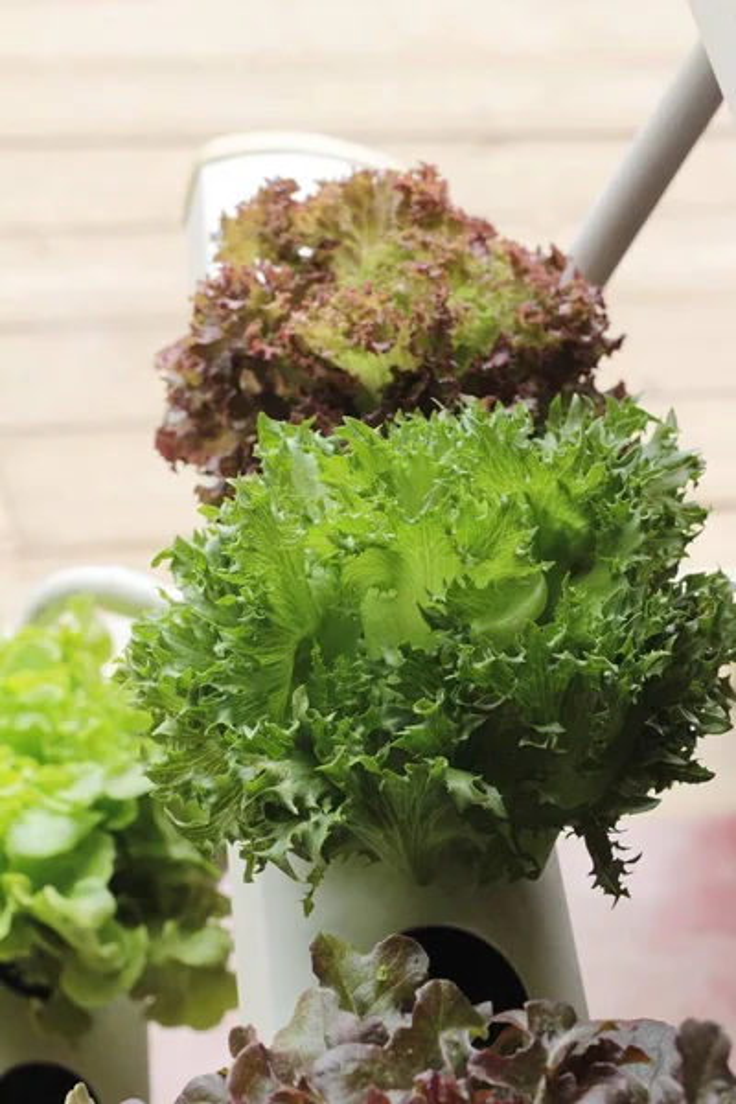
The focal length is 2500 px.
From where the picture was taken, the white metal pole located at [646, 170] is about 47.6 inches away.
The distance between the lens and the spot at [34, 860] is 47.6 inches.
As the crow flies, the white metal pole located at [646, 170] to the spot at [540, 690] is 14.7 inches.
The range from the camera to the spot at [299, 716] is 36.9 inches.
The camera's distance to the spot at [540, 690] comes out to 36.5 inches.
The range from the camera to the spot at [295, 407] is 45.3 inches.
